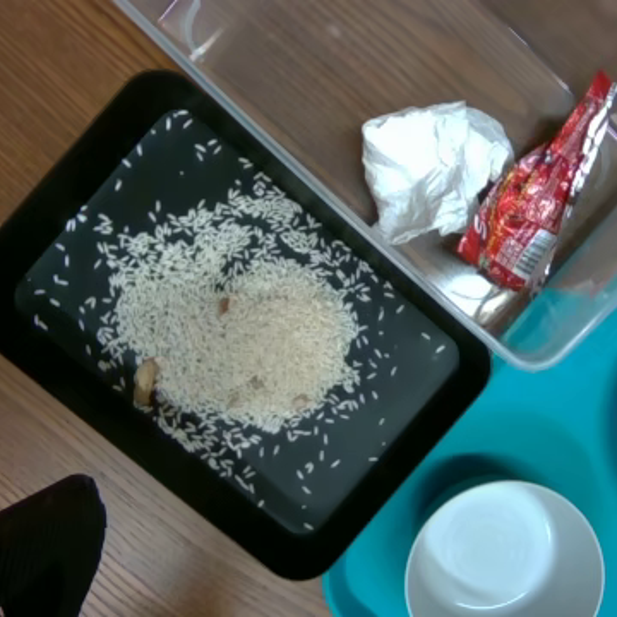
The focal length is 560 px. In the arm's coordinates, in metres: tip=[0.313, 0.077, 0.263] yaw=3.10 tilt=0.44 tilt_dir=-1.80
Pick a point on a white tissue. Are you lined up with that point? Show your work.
White tissue: at (436, 148)
Spot straight below the gripper: (334, 352)
Offset right in the image ≈ 0.054 m
Offset up in the image ≈ 0.119 m
Image right, in the arm's axes = (cos(yaw), sin(yaw)) = (cos(3.10), sin(3.10)) = (-0.999, 0.042)
Image up, in the arm's axes = (-sin(yaw), cos(yaw)) = (-0.042, -0.999)
Move = offset right * image right + offset up * image up = 0.054 * (-0.999, 0.042) + 0.119 * (-0.042, -0.999) = (-0.059, -0.117) m
Target = tip + move = (0.313, 0.077) + (-0.059, -0.117) = (0.254, -0.040) m
Distance to move = sqrt((-0.059)^2 + (-0.117)^2) = 0.131 m
Lined up (within 0.02 m)? 0.131 >= 0.02, so no
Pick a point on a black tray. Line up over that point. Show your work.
Black tray: at (295, 532)
Spot straight below the gripper: (334, 352)
Offset right in the image ≈ -0.025 m
Offset up in the image ≈ -0.119 m
Image right, in the arm's axes = (cos(yaw), sin(yaw)) = (cos(3.10), sin(3.10)) = (-0.999, 0.042)
Image up, in the arm's axes = (-sin(yaw), cos(yaw)) = (-0.042, -0.999)
Move = offset right * image right + offset up * image up = -0.025 * (-0.999, 0.042) + (-0.119) * (-0.042, -0.999) = (0.030, 0.118) m
Target = tip + move = (0.313, 0.077) + (0.030, 0.118) = (0.343, 0.195) m
Distance to move = sqrt(0.030^2 + 0.118^2) = 0.122 m
Lined up to begin with (within 0.02 m)? 0.122 >= 0.02, so no
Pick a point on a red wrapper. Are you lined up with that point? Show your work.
Red wrapper: at (509, 240)
Spot straight below the gripper: (334, 352)
Offset right in the image ≈ 0.101 m
Offset up in the image ≈ 0.070 m
Image right, in the arm's axes = (cos(yaw), sin(yaw)) = (cos(3.10), sin(3.10)) = (-0.999, 0.042)
Image up, in the arm's axes = (-sin(yaw), cos(yaw)) = (-0.042, -0.999)
Move = offset right * image right + offset up * image up = 0.101 * (-0.999, 0.042) + 0.070 * (-0.042, -0.999) = (-0.104, -0.066) m
Target = tip + move = (0.313, 0.077) + (-0.104, -0.066) = (0.209, 0.011) m
Distance to move = sqrt((-0.104)^2 + (-0.066)^2) = 0.123 m
Lined up (within 0.02 m)? 0.123 >= 0.02, so no
